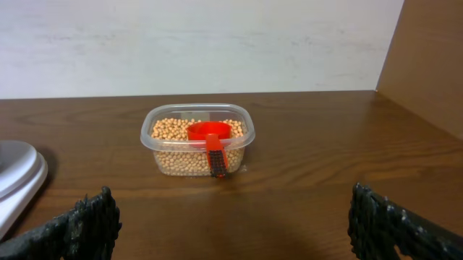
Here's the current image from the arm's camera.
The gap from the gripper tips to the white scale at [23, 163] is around 352 millimeters.
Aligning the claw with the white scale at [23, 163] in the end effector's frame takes 278 millimeters to the left and 101 millimeters down.
